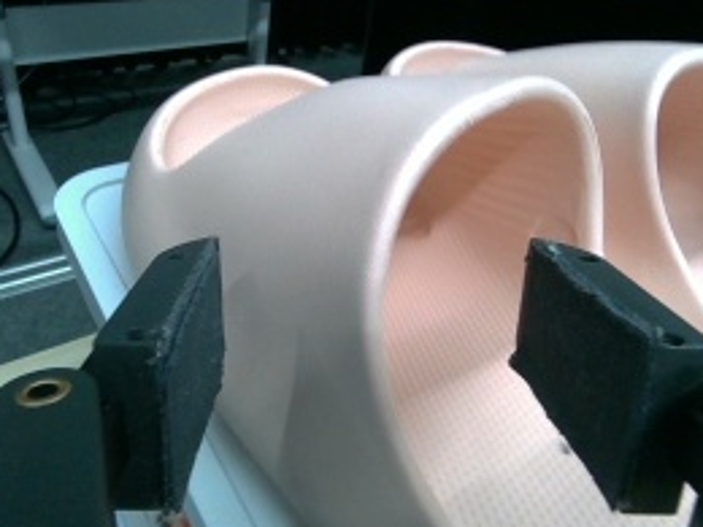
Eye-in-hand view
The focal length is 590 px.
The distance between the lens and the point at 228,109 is 8 in.
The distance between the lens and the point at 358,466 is 4 in.
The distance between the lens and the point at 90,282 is 7 in.
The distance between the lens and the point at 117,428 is 3 in.
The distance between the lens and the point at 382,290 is 4 in.
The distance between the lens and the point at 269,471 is 5 in.
